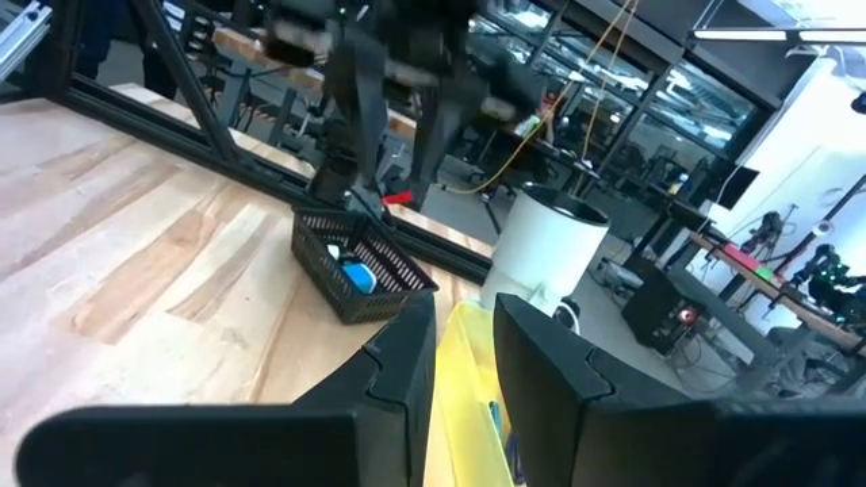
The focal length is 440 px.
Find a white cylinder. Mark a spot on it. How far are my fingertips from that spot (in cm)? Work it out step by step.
Where the fingertips would meet: at (474, 318), depth ≈ 10.9 cm
White cylinder: at (555, 230), depth ≈ 46.4 cm
Ahead = object depth - fingertip depth = 46.4 - 10.9 = 35.5 cm
Right of the fingertips ≈ 11.9 cm
Down from the fingertips ≈ -3.1 cm
Straight-line distance = √(ahead² + right² + down²) = √(35.5² + 11.9² + (-3.1)²) = 37.6 cm
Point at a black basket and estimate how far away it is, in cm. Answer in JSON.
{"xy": [311, 237], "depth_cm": 46.1}
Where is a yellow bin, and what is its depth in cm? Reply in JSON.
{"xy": [467, 380], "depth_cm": 37.0}
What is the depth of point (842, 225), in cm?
310.1
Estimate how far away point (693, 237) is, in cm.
333.3
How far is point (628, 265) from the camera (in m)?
3.75
